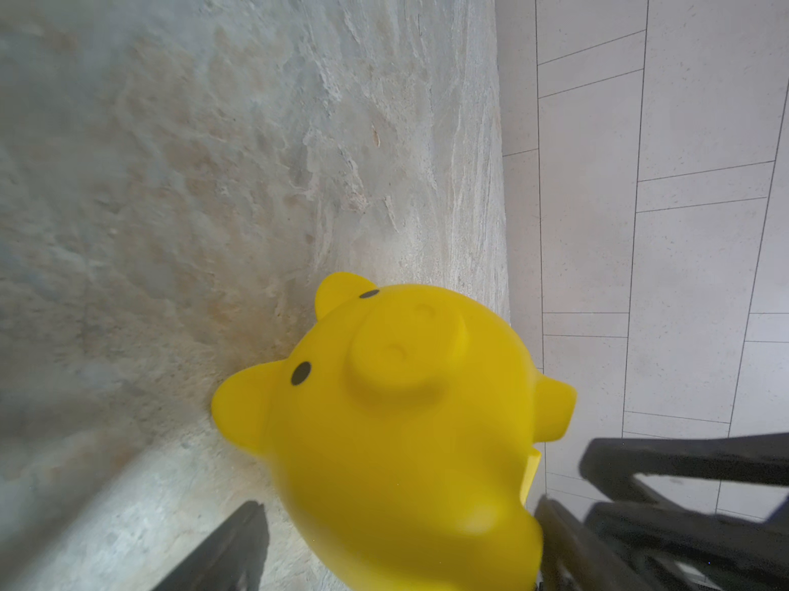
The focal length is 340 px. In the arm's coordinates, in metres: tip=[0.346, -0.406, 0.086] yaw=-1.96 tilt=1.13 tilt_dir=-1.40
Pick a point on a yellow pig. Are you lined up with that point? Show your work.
Yellow pig: at (395, 422)
Where the gripper would land, going straight down: (243, 465)
Error right in the picture ≈ -0.012 m (measured in the arm's xy plane; from this camera angle, the point appears right of the landing spot)
Error up in the picture ≈ 0.026 m
Picture right, in the arm's axes = (cos(yaw), sin(yaw)) = (cos(-1.96), sin(-1.96)) = (-0.379, -0.925)
Picture up, in the arm's axes = (-sin(yaw), cos(yaw)) = (0.925, -0.379)
Move = error right × picture right + error up × picture up = -0.012 × (-0.379, -0.925) + 0.026 × (0.925, -0.379) = (0.029, 0.001) m
Goal = tip + move = (0.346, -0.406) + (0.029, 0.001) = (0.375, -0.405) m
Length of the move = √(0.029² + 0.001²) = 0.029 m
Lined up (within 0.02 m)? 0.029 ≥ 0.02, so no
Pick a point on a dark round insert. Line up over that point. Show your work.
Dark round insert: at (301, 373)
Where the gripper would land, going straight down: (243, 465)
Error right in the picture ≈ -0.008 m (measured in the arm's xy plane; from this camera angle, the point appears right of the landing spot)
Error up in the picture ≈ 0.035 m
Picture right, in the arm's axes = (cos(yaw), sin(yaw)) = (cos(-1.96), sin(-1.96)) = (-0.379, -0.925)
Picture up, in the arm's axes = (-sin(yaw), cos(yaw)) = (0.925, -0.379)
Move = error right × picture right + error up × picture up = -0.008 × (-0.379, -0.925) + 0.035 × (0.925, -0.379) = (0.035, -0.006) m
Goal = tip + move = (0.346, -0.406) + (0.035, -0.006) = (0.381, -0.412) m
Length of the move = √(0.035² + (-0.006)²) = 0.036 m
Lined up to begin with (within 0.02 m)? 0.036 ≥ 0.02, so no
